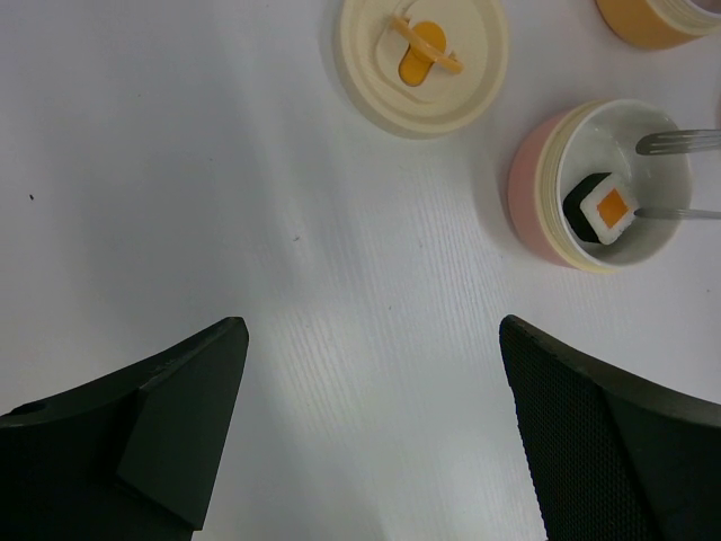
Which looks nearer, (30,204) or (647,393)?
(647,393)

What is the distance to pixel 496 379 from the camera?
33.2 cm

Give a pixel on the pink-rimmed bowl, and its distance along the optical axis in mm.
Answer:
(530, 192), 287 mm

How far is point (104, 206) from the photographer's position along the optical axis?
254 millimetres

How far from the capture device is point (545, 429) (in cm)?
11.0

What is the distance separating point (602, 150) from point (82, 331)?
1.200 ft

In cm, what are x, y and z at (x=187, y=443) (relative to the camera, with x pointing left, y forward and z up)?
(4.3, 10.4, -4.1)

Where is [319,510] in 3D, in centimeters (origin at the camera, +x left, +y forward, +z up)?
(3.3, 30.4, -16.6)

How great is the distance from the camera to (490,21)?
0.945 feet

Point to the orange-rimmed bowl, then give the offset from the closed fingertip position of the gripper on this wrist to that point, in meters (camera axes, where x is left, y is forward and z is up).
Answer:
[648, 23], offset (-0.194, 0.151, 0.190)

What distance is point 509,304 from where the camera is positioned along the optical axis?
0.328 metres

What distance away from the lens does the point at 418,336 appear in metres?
0.311

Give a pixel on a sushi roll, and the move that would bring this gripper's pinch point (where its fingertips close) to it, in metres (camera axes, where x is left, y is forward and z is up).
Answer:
(603, 209), offset (-0.163, 0.152, 0.062)

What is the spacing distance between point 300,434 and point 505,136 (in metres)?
0.252

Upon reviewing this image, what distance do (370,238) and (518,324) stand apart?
0.172 metres

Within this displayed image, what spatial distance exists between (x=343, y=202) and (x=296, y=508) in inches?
8.31

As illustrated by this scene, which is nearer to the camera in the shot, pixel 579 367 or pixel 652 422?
pixel 652 422

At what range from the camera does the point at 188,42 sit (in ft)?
0.842

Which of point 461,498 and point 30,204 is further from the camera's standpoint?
point 461,498

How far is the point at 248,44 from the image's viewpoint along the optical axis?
10.43 inches
